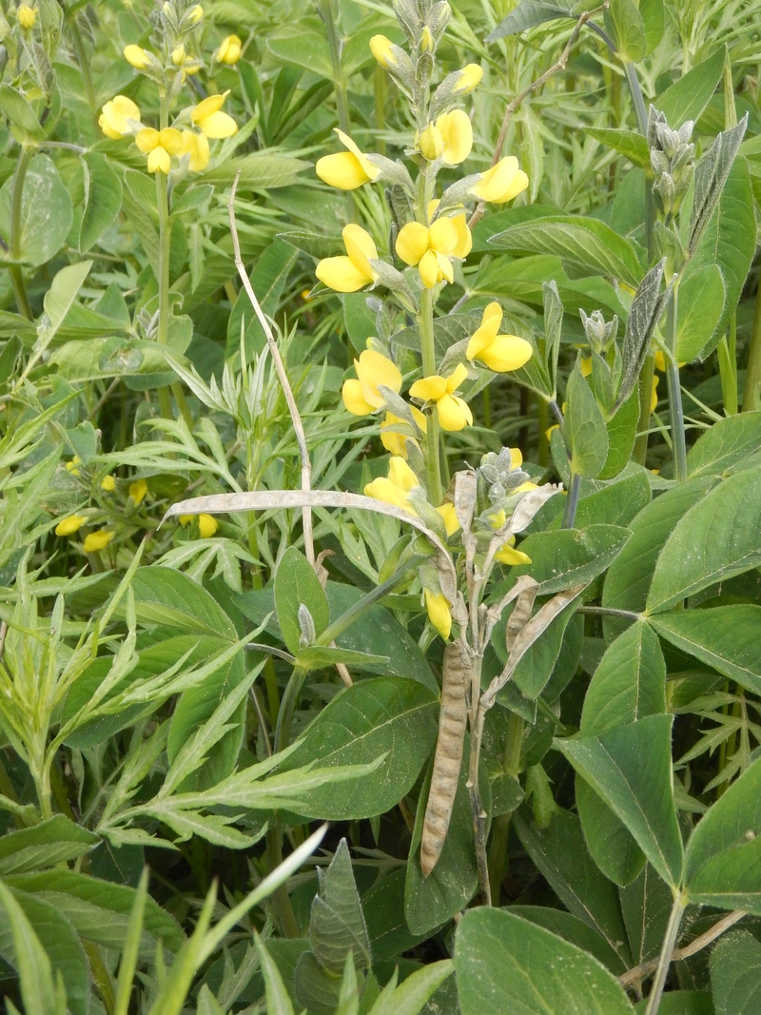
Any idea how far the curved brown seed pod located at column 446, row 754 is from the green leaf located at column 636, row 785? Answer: 5.9cm
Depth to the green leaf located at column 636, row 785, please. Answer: 43.3cm
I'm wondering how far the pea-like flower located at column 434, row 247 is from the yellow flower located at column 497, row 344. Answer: 3.6cm
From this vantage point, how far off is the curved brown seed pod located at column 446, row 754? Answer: 45.1cm
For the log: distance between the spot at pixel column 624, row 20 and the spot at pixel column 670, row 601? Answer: 22.6cm
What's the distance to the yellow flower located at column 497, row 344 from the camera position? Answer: 44.7cm
